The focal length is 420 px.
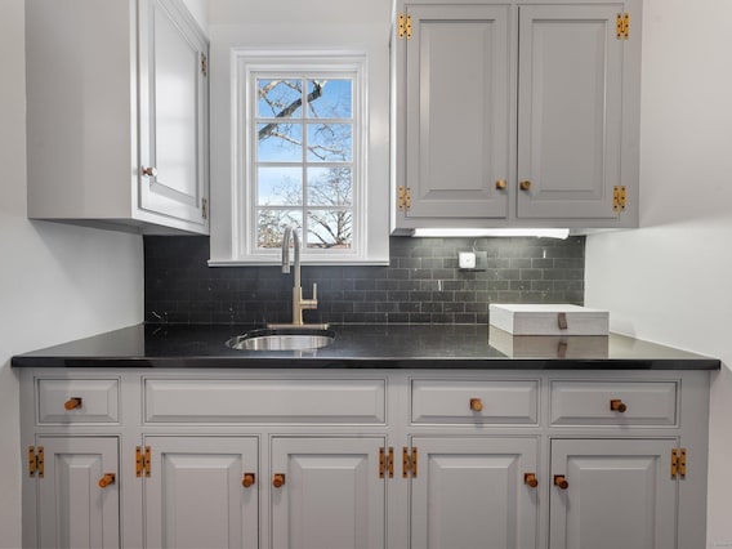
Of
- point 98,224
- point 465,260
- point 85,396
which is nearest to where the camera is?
point 85,396

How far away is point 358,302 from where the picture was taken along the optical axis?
6.80 feet

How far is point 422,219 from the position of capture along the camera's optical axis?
168 centimetres

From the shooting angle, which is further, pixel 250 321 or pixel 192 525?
pixel 250 321

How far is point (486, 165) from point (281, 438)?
1266mm

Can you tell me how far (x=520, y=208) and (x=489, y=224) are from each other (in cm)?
14

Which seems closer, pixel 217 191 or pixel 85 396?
pixel 85 396

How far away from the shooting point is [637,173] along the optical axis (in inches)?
65.7

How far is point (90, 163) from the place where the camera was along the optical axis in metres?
1.34

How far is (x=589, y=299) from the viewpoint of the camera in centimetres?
204

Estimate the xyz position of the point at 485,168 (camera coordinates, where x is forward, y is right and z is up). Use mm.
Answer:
(1659, 476, 424)

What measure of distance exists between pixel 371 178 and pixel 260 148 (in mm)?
600

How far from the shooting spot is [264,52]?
2038 mm

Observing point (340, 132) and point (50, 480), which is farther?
point (340, 132)

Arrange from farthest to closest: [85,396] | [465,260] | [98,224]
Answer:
[465,260]
[98,224]
[85,396]

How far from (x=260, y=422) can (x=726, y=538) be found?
1489 mm

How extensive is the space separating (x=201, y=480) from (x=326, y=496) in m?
0.41

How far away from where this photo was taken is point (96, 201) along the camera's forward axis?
1.34 m

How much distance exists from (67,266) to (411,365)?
130cm

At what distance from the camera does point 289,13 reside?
2017 millimetres

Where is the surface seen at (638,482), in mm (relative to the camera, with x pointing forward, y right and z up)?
(1345, 880, -672)

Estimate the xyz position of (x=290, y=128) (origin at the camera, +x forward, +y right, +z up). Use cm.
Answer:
(214, -39, 76)

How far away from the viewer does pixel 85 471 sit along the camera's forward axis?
1.32 meters
